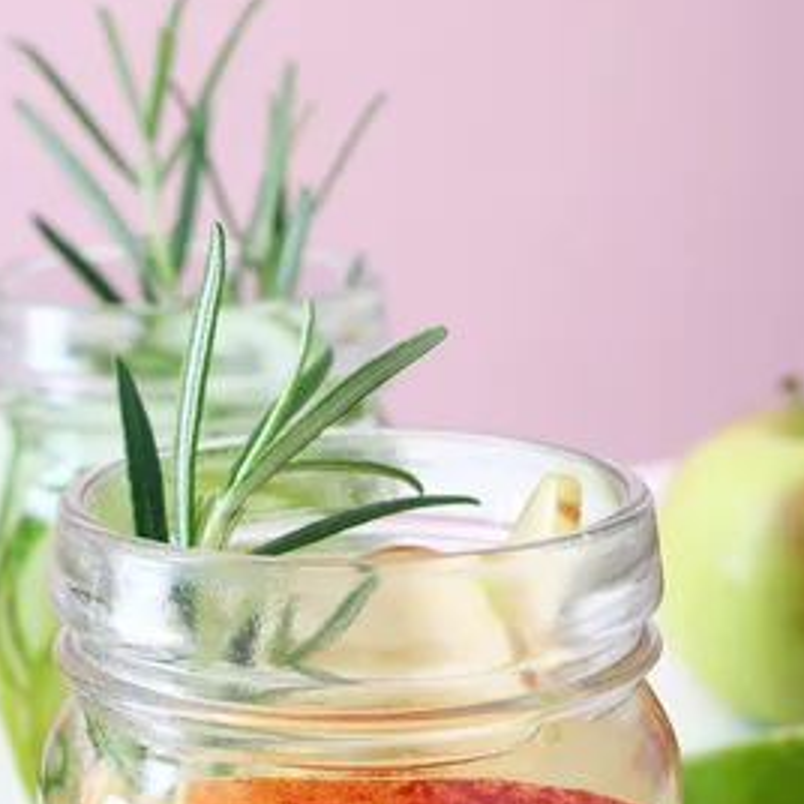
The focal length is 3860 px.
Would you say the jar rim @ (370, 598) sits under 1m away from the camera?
Yes
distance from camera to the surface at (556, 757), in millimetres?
494mm
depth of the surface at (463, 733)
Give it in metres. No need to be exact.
0.48m
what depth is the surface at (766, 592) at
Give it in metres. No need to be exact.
0.79m
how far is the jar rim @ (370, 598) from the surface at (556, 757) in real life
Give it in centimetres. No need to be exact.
4cm
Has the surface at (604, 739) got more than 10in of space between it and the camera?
Yes
